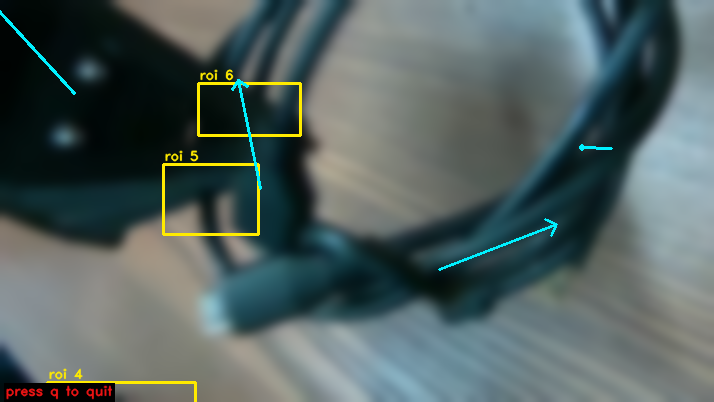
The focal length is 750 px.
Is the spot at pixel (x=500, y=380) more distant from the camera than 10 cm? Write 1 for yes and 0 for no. 1
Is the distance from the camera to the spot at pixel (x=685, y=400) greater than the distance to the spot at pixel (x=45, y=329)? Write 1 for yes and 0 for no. 0
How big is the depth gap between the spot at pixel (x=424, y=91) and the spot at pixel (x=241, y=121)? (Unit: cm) ~12.2 cm
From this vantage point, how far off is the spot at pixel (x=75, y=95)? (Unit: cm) ~22.7 cm
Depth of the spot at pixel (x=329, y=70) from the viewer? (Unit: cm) ~39.8 cm
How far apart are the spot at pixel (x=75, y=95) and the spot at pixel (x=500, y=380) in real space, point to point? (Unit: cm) ~19.0 cm
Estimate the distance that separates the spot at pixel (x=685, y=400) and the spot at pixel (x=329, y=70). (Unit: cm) ~24.2 cm
